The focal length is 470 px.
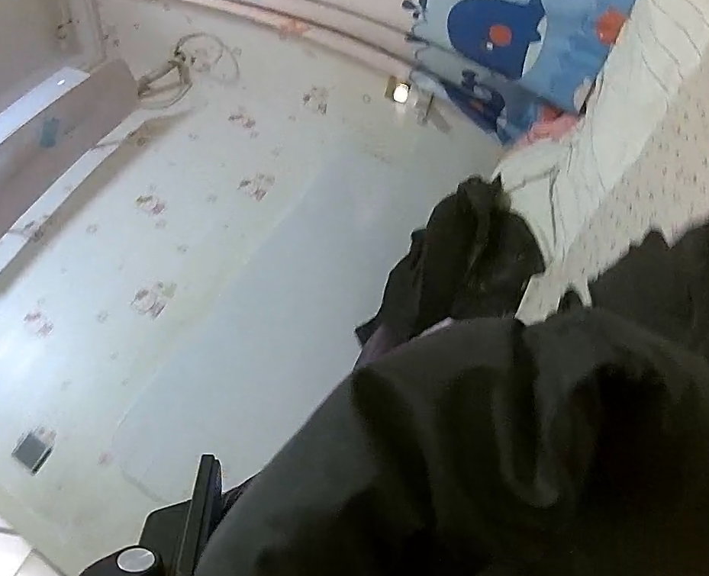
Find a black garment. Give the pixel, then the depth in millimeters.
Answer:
[468, 252], 1007 millimeters

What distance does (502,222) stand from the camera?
1.016 metres

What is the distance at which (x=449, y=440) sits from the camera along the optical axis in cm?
6.7

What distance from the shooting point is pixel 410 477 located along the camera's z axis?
0.215 ft

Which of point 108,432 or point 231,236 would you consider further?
point 231,236

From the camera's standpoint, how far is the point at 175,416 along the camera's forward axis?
3.329 ft

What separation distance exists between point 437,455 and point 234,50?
176.9 centimetres

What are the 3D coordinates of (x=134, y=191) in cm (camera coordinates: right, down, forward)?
(-67.5, -32.5, 136.8)

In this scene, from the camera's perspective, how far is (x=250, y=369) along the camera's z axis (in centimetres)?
111.9

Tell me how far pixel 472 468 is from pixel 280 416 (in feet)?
3.462

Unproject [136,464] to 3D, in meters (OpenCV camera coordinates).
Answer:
(-0.482, 0.393, 0.933)

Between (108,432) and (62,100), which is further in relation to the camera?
(62,100)

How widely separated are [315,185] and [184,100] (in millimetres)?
657

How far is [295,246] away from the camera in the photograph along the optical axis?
4.462ft

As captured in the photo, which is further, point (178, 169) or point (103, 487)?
point (178, 169)

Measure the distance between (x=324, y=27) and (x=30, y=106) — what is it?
1.025 meters

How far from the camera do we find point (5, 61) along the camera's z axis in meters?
1.454

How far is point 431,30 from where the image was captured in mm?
1054
